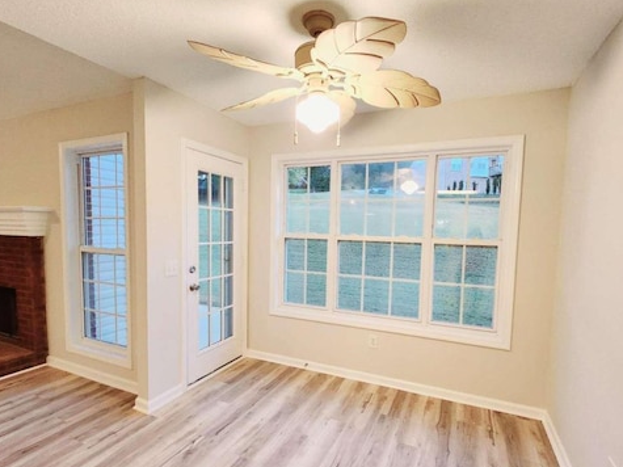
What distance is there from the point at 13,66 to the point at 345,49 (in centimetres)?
252

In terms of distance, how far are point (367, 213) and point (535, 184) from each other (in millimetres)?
1306

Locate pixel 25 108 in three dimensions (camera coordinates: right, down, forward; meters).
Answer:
(-2.61, -1.14, 3.15)

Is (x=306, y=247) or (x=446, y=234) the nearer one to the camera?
(x=446, y=234)

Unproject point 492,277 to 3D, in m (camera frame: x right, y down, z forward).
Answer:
(1.45, 0.36, 2.59)

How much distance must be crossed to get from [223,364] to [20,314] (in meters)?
2.04

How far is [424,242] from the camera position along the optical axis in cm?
278

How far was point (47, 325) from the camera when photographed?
3.25 m

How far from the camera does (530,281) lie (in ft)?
7.87

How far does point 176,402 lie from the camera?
2580 millimetres

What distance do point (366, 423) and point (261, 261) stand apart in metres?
1.77

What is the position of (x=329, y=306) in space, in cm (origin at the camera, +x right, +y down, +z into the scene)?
(19, 71, 319)

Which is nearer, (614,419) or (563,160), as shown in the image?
(614,419)

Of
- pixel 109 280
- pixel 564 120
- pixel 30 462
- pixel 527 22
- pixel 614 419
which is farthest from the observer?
pixel 109 280

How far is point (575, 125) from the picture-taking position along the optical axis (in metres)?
2.12

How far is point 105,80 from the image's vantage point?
255cm

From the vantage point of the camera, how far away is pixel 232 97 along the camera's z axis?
2704 millimetres

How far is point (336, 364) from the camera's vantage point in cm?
308

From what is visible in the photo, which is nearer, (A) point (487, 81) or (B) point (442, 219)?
(A) point (487, 81)

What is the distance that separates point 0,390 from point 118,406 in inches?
43.0

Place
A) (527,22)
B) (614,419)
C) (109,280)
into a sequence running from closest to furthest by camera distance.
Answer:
1. (614,419)
2. (527,22)
3. (109,280)

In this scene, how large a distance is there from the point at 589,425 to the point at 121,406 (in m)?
3.02

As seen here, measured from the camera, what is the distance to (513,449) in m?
2.03
